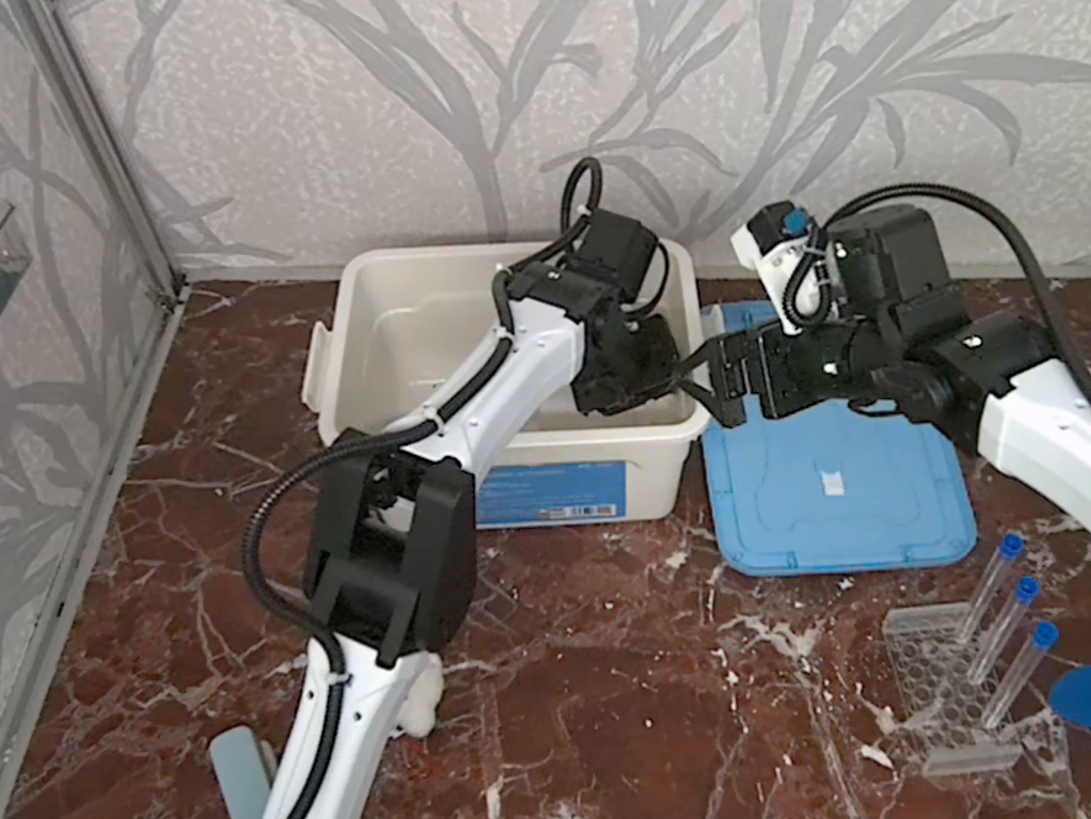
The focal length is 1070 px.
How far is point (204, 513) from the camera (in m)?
1.047
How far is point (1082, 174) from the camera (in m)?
1.186
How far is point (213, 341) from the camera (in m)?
1.181
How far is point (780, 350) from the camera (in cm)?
76.0
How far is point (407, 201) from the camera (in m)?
1.207
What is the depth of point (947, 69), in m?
1.084
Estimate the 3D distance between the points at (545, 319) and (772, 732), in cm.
40.4
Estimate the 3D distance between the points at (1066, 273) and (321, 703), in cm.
98.6
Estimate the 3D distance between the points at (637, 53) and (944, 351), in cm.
56.8
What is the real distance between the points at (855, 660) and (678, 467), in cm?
22.9
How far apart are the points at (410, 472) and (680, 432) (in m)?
0.288
